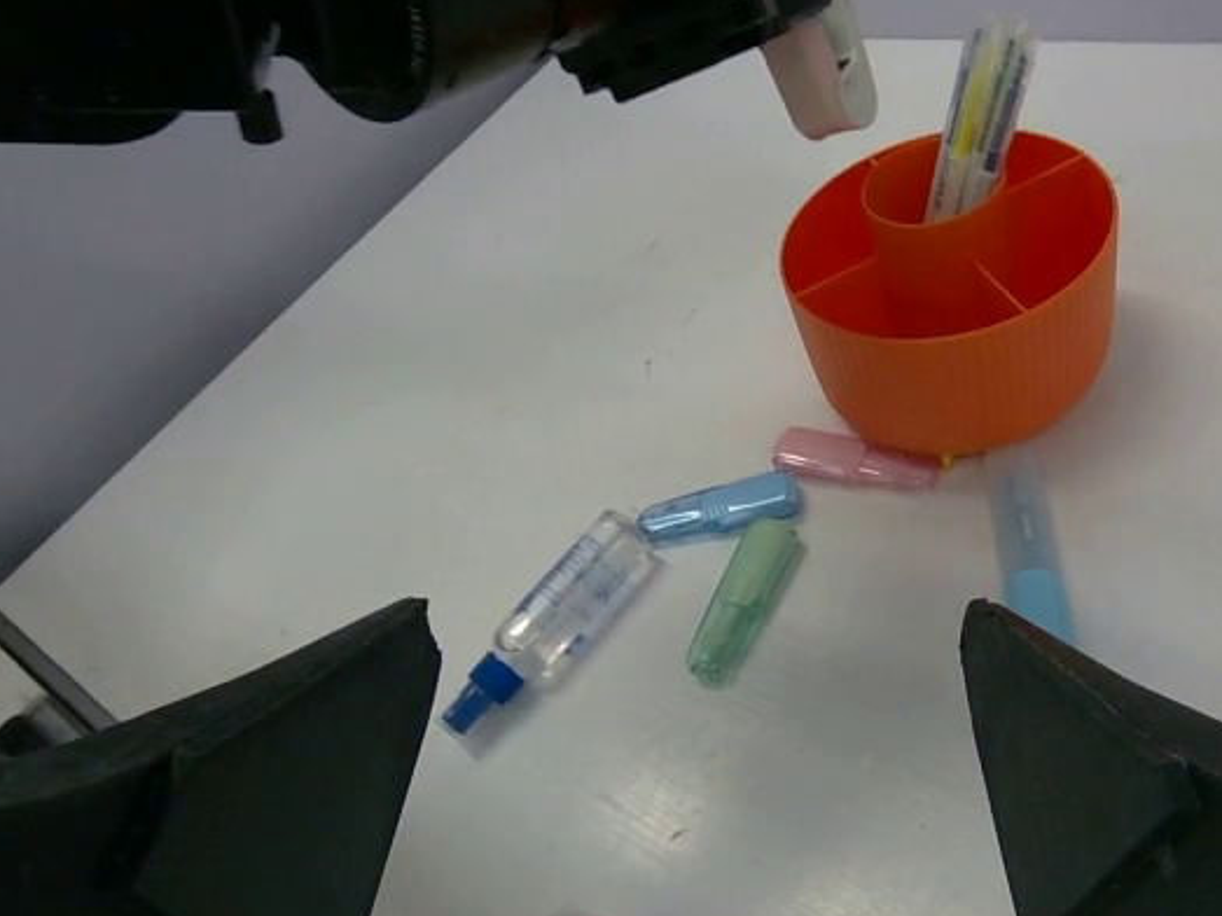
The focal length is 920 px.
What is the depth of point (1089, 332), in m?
0.391
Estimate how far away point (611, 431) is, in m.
0.535
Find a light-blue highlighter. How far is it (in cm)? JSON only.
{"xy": [1029, 550], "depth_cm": 39.1}
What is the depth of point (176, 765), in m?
0.082
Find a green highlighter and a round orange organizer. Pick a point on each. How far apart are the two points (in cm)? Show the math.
Green highlighter: pixel (744, 599), depth ~ 42.3 cm
Round orange organizer: pixel (956, 339), depth ~ 36.4 cm
Difference in the image plane ~ 13.7 cm
Depth difference = 42.3 - 36.4 = 5.9 cm
Straight-line distance = sqrt(difference in the image plane**2 + depth difference**2) = sqrt(13.7**2 + 5.9**2) = 14.9 cm
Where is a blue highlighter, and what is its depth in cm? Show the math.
Location: (718, 505)
Edges: (639, 533), (799, 489)
Apparent span = sqrt((799 - 639)**2 + (533 - 489)**2) = 166 px
Physical span ~ 8.5 cm
Depth = focal length * physical span / apparent span = 920 * 8.5 / 166 = 47.1 cm
